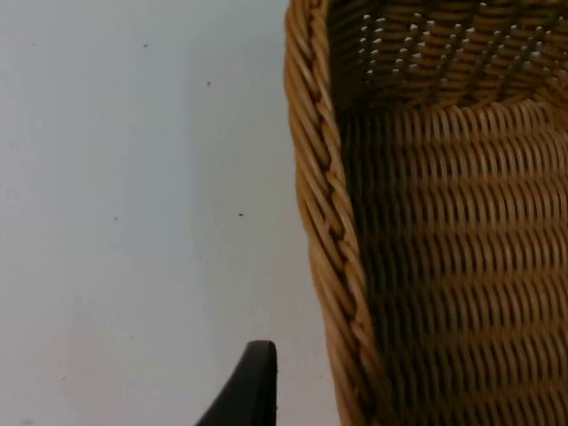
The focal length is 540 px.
In the actual world, the spot at pixel column 130, row 32 is how far from the spot at pixel column 542, row 289?
Answer:
22.5 cm.
What's the distance from my viewpoint to the spot at pixel column 552, row 324?
Answer:
24.4 cm.
In this picture, how far from the camera is the spot at pixel column 381, row 174?
Answer:
24.8 cm.
What's the distance to the spot at pixel column 130, row 32 from the camera position?
Answer:
26.0 cm.
depth of the spot at pixel column 248, row 85
Answer:
26.7 cm.
Estimate the camera's range to the spot at pixel column 79, row 145.
Answer:
23.5 cm.
need distance the spot at pixel column 248, row 85 to the spot at pixel column 225, row 338
Answer:
12.3 cm.
